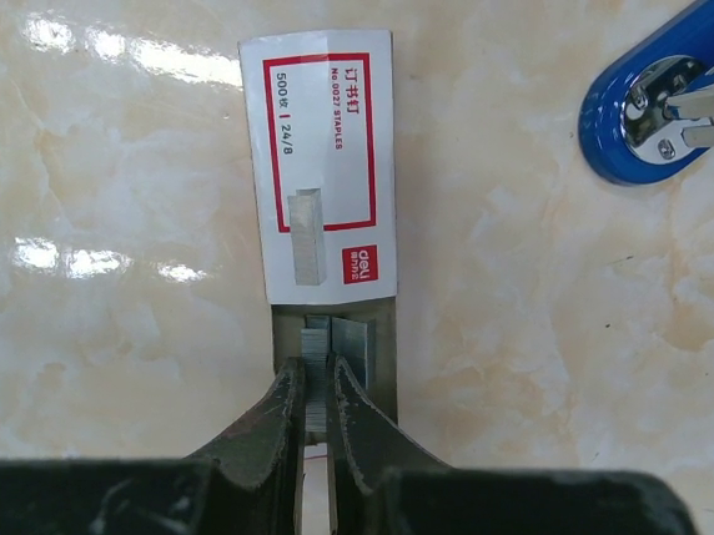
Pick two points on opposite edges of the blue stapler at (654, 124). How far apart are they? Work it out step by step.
True size ≈ 4.0 cm
Opposite edges: (654, 33), (654, 181)
Apparent size = 181 - 33 = 148 px
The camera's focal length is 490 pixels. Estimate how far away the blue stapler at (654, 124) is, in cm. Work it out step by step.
Depth = focal length * true size / apparent size = 490 * 4.0 / 148 = 13.2 cm
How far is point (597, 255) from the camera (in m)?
0.155
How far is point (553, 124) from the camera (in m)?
0.143
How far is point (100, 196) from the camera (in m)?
0.139
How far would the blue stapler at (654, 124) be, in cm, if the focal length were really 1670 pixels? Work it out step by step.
Depth = focal length * true size / apparent size = 1670 * 4.0 / 148 = 45.1 cm
